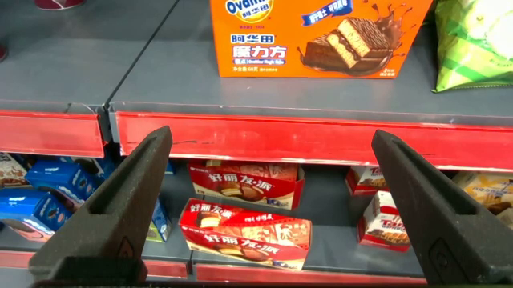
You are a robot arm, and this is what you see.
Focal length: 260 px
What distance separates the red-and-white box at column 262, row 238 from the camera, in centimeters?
around 47.5 cm
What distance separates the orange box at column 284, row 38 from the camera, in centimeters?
around 23.6 cm
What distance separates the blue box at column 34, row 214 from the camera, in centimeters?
around 48.4 cm
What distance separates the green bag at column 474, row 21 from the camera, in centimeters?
around 23.2 cm
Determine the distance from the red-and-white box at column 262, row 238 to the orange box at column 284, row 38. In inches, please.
around 14.1 in
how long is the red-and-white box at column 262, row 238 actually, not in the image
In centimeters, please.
around 24.3 cm
